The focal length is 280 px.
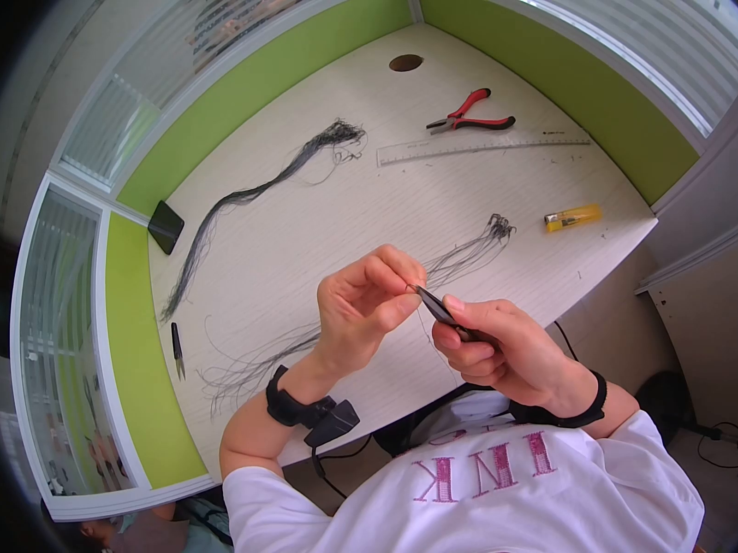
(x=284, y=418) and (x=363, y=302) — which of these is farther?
(x=284, y=418)

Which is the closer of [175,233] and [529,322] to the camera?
[529,322]

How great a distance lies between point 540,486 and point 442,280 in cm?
23.2

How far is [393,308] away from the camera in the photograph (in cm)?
18.0

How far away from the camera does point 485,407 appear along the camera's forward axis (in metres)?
0.359

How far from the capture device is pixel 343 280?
0.688 ft

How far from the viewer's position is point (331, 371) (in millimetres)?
226

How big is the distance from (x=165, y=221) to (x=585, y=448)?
0.782 metres

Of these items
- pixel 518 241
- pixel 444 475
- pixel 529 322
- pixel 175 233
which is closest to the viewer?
pixel 529 322

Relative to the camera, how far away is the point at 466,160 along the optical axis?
32.3 centimetres

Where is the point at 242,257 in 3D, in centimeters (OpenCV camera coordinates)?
(-19.2, -2.8, 40.0)

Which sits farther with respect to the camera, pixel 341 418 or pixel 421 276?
pixel 341 418

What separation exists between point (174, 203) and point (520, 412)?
2.359ft

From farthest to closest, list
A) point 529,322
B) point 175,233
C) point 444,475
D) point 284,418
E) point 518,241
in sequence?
point 175,233
point 518,241
point 284,418
point 444,475
point 529,322

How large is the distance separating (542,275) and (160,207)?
2.449ft

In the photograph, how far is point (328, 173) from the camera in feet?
1.256

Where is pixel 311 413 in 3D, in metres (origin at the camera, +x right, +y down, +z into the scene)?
(-0.061, 0.141, 0.266)

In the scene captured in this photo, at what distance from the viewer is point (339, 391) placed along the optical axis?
30.5 cm

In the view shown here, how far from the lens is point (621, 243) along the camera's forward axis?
0.239 meters

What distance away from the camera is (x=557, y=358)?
16.1 centimetres

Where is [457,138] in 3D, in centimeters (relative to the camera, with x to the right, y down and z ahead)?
(11.4, -18.4, 33.0)

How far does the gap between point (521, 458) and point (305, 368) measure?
0.213m

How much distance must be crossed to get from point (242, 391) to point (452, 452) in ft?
0.942
